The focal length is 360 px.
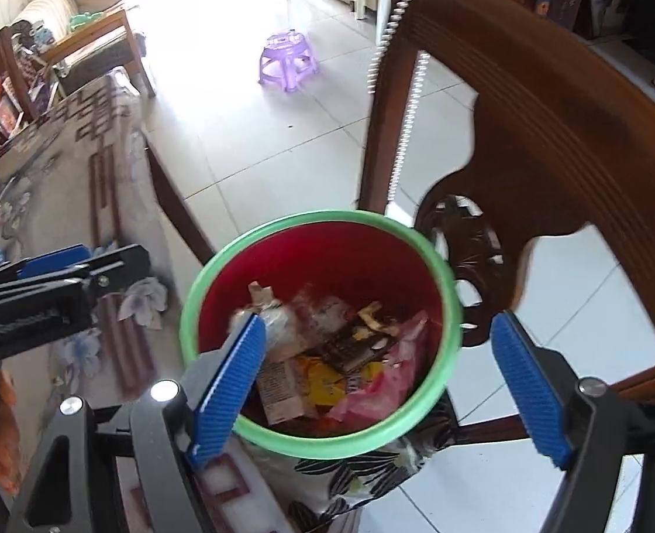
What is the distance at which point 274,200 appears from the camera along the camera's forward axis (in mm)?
1289

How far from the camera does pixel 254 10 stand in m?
2.270

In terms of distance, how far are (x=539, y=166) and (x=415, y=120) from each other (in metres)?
1.384

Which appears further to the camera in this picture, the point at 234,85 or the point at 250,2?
the point at 250,2

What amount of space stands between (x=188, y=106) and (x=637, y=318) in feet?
7.269

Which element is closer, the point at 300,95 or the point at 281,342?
the point at 281,342

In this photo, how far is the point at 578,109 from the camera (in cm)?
16.2

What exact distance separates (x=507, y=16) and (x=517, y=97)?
0.064m

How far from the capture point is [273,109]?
155.9 centimetres

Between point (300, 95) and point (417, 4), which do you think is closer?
point (417, 4)

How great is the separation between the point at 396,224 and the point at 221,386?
273 mm

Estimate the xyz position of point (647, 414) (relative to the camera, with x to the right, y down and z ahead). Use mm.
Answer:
(76, 41, 57)

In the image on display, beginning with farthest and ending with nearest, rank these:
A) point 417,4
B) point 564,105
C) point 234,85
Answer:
point 234,85 → point 417,4 → point 564,105

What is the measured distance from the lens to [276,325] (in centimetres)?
35.2

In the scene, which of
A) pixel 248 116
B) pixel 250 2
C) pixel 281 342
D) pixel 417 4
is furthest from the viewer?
pixel 250 2

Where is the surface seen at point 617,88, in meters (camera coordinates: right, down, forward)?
(0.161, -0.096, 0.134)

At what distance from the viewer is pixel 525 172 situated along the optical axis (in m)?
0.223

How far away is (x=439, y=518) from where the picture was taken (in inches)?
29.31

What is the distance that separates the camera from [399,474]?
443mm

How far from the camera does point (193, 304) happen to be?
0.314 meters

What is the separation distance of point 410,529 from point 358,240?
2.710ft

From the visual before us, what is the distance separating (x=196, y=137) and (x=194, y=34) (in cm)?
132.8

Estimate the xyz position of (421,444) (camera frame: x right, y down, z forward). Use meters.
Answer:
(0.118, 0.245, 0.436)
